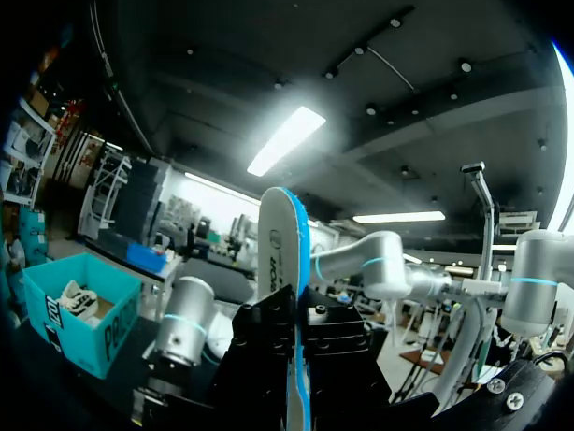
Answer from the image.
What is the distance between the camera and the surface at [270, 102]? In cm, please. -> I'd estimate 226.6 cm.
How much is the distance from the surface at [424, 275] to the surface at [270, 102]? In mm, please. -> About 2515 mm apart.
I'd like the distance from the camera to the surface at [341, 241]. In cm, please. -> 494.9 cm.
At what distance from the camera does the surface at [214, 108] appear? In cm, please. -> About 258.8 cm.
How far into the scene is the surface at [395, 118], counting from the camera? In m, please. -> It's 1.787 m away.
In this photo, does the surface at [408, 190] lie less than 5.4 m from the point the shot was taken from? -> Yes
